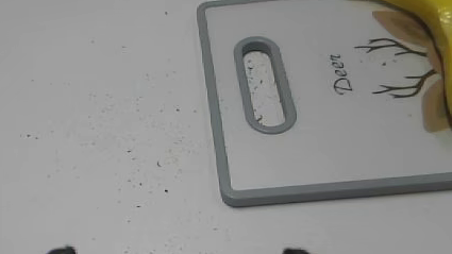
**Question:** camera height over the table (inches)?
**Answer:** around 12.9 inches

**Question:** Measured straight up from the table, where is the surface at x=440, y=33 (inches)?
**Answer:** around 1.1 inches

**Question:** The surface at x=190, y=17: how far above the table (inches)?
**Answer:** around 0.0 inches

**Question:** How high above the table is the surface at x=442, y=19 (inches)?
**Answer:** around 1.4 inches

